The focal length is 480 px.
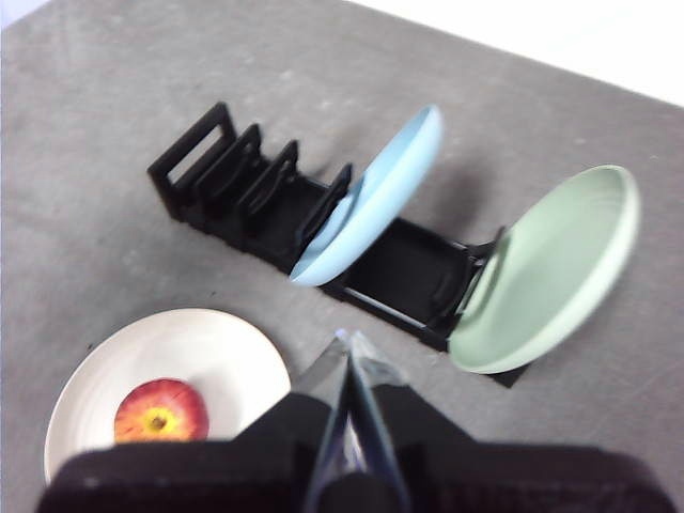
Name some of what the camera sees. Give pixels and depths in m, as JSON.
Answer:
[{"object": "plate", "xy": [214, 347], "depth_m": 0.453}, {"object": "rack", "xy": [247, 192], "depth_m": 0.469}]

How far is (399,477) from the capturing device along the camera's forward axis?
0.236 ft

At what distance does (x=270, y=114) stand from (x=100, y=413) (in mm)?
408

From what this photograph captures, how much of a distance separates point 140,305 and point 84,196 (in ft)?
0.56

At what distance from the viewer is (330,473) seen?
0.291 feet

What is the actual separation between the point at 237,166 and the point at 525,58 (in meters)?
0.45

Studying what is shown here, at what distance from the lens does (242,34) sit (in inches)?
28.99

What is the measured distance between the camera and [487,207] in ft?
1.83

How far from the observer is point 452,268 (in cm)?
50.5

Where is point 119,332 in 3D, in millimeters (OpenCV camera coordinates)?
(-211, 71, 442)

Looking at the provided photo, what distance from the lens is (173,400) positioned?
37.0 centimetres

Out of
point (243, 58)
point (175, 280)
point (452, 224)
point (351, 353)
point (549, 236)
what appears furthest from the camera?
point (243, 58)

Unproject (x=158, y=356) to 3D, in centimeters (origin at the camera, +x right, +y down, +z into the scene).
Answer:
(-17.8, 9.4, 44.8)

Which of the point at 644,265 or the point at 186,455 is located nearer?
the point at 186,455

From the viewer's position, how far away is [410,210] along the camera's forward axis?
0.56 meters

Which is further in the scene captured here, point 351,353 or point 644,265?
point 644,265

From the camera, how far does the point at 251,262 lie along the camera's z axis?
520 millimetres

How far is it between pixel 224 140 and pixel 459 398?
374 millimetres
